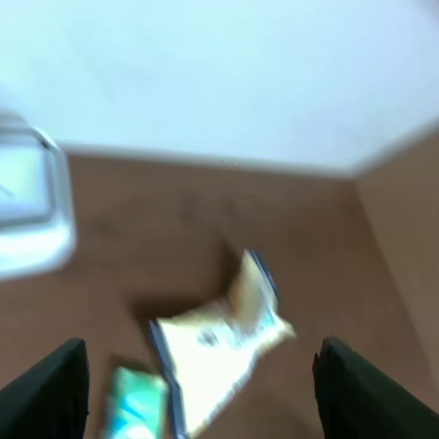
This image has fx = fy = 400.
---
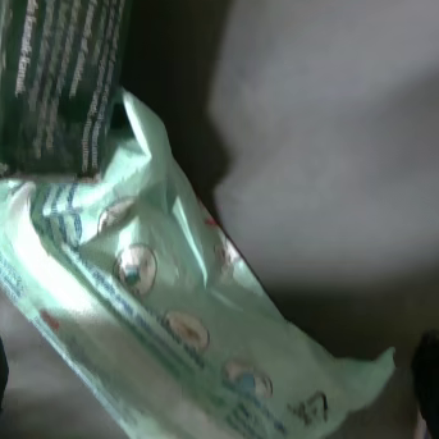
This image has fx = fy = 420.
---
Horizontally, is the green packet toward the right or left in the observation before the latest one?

left

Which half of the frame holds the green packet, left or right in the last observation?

left

